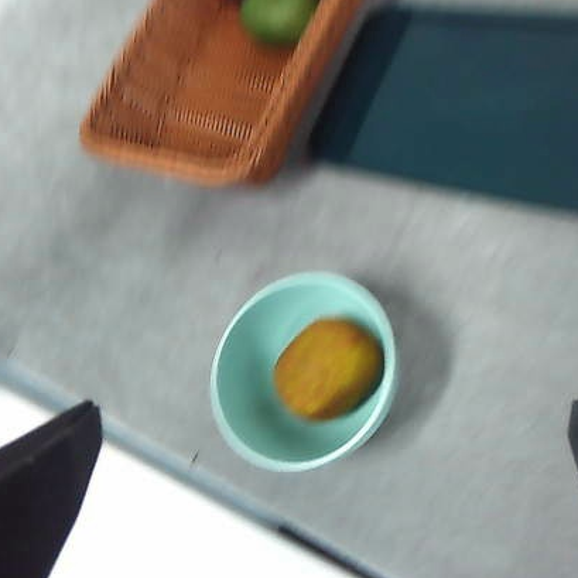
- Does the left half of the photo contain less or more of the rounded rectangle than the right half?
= less
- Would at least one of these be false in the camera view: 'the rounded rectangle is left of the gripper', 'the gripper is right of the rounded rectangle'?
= yes
